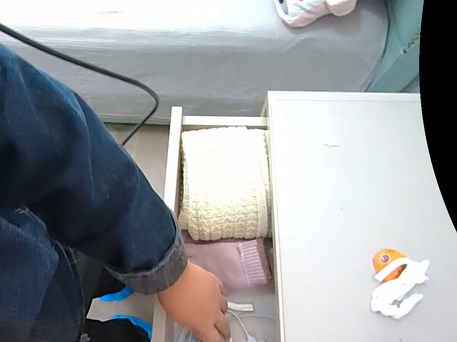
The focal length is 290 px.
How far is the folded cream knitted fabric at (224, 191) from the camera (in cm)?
48.7
